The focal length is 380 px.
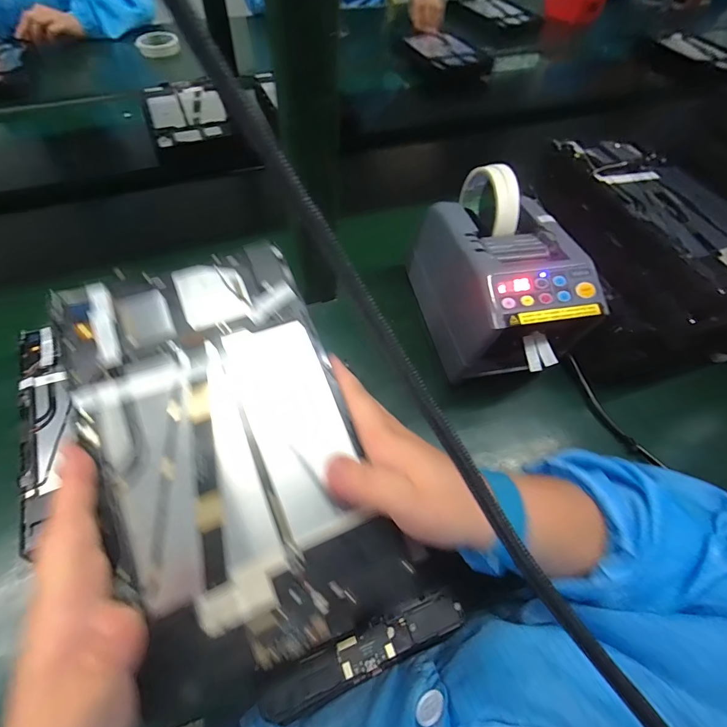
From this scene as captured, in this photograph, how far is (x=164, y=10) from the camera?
0.997 meters

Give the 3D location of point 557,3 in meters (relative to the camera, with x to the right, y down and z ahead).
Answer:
(0.570, -1.067, 1.165)

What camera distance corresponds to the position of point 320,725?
23.4 centimetres

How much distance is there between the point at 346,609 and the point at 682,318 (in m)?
0.385

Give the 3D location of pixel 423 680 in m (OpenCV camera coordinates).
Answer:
(0.038, 0.207, 0.244)

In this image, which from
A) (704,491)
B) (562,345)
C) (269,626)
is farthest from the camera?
(562,345)

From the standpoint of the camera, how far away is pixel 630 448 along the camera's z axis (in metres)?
0.396

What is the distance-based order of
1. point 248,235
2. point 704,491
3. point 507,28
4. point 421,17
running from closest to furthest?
point 704,491 < point 248,235 < point 421,17 < point 507,28

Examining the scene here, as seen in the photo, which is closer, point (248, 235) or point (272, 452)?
point (272, 452)

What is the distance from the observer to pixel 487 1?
3.776ft

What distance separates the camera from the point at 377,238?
136.1 cm

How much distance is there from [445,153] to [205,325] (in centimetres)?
107.5

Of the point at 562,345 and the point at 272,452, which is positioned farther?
the point at 562,345

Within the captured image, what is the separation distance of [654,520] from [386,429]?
169mm

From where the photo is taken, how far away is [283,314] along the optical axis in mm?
248

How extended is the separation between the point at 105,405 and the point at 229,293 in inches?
3.96

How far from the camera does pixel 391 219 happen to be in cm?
130.1

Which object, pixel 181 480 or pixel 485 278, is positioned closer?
pixel 181 480

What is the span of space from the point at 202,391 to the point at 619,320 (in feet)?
1.302

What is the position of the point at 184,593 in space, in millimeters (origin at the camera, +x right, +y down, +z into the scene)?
(-93, 119, 188)

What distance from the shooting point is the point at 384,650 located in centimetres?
25.2

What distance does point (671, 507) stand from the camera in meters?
0.244

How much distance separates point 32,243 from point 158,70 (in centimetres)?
60.0
